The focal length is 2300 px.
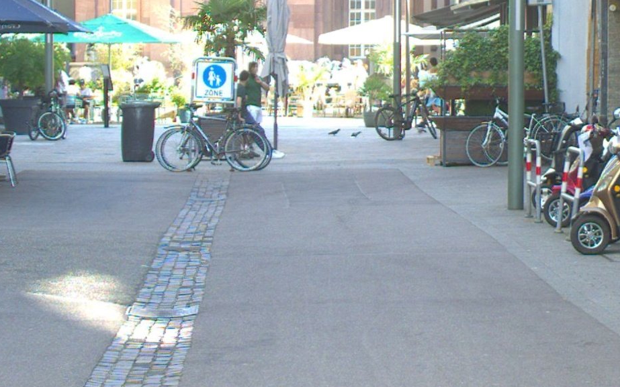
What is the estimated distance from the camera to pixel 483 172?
113 ft

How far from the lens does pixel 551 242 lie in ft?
69.9

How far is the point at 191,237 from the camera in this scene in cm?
2237

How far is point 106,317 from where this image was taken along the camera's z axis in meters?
15.8

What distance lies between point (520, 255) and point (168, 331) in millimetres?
5205

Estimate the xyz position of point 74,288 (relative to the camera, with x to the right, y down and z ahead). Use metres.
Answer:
(-1.77, 0.71, 17.42)

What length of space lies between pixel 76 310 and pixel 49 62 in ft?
122

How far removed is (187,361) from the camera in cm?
1355

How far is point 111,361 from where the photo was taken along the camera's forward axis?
13.3 m

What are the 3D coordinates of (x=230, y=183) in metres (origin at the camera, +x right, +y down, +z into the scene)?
(-1.18, -0.15, 33.94)

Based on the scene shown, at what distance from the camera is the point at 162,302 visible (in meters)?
17.0

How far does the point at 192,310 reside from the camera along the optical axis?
1663 centimetres

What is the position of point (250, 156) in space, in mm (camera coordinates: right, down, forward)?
(-944, -582, 36610)

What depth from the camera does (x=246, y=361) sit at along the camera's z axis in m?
13.3

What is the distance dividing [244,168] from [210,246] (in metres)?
15.5
